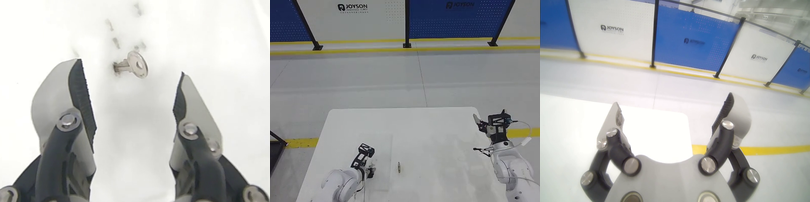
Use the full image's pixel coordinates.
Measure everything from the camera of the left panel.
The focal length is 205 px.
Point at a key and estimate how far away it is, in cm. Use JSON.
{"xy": [135, 65], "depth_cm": 15.5}
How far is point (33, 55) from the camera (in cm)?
16.1
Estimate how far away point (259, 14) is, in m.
0.15
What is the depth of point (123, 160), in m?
0.18
